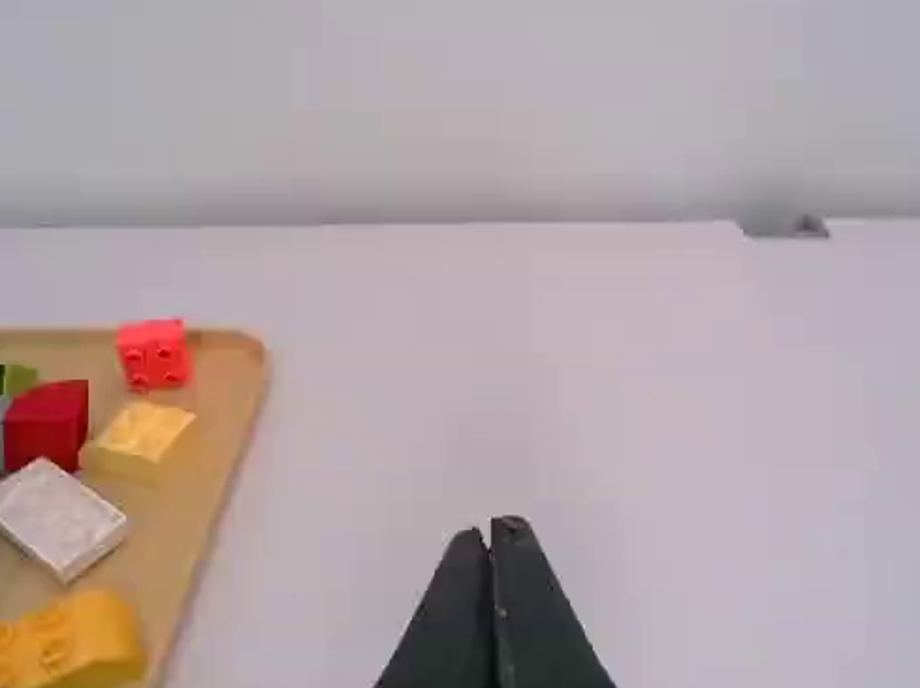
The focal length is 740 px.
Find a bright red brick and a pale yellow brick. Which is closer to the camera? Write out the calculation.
Bright red brick: at (153, 354), depth: about 38.6 cm
Pale yellow brick: at (142, 437), depth: about 33.8 cm
Comparison: 33.8 < 38.6
Closer: pale yellow brick
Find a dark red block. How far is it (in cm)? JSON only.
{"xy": [47, 422], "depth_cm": 32.8}
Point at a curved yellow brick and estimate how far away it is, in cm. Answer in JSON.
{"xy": [93, 640], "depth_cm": 25.5}
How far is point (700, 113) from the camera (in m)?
0.558
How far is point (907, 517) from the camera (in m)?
0.330
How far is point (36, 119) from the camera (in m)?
0.541
